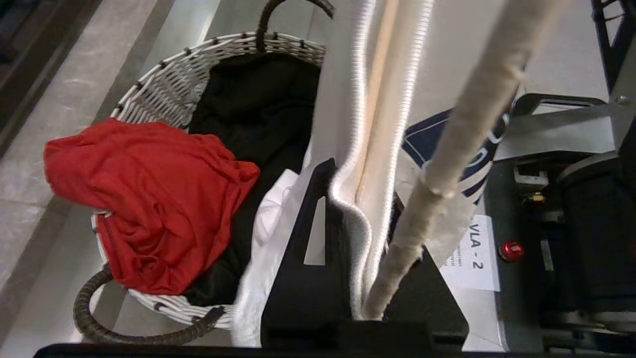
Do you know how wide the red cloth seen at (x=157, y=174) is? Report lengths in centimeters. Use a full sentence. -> The real-world width of the red cloth seen at (x=157, y=174) is close to 20.5 centimeters.
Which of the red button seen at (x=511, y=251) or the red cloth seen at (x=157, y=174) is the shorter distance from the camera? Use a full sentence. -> Comparing the red button seen at (x=511, y=251) with the red cloth seen at (x=157, y=174), the nearer to the camera is the red cloth.
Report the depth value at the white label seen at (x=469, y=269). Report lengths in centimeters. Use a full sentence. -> The white label seen at (x=469, y=269) is at a depth of 42.6 centimeters.
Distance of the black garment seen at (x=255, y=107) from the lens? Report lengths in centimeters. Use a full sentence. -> The range from the camera to the black garment seen at (x=255, y=107) is 42.2 centimeters.
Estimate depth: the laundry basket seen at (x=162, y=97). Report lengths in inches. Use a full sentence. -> The laundry basket seen at (x=162, y=97) appears at a camera distance of 17.9 inches.
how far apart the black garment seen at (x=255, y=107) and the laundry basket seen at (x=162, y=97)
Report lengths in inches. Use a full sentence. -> In the real scene, the black garment seen at (x=255, y=107) and the laundry basket seen at (x=162, y=97) are separated by 5.6 inches, point to point.
